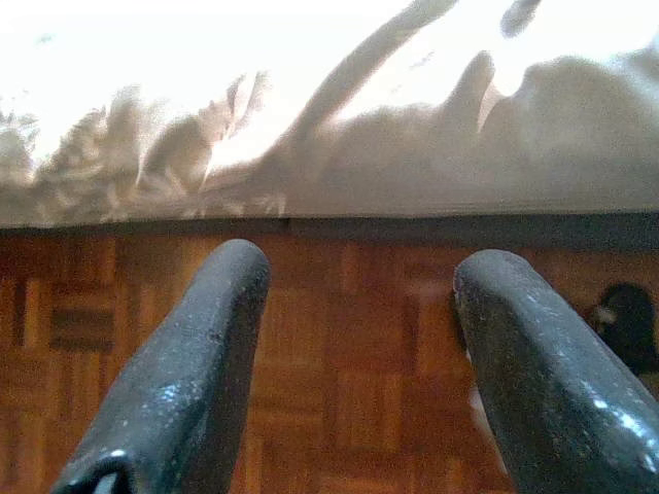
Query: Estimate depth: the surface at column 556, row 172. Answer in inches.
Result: 11.2 inches
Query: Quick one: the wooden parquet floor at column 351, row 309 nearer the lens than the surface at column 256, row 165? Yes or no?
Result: No
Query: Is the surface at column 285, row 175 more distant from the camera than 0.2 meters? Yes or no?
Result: Yes
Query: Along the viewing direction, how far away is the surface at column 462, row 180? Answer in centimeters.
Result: 29.8 centimeters
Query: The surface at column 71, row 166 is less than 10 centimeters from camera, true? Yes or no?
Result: No
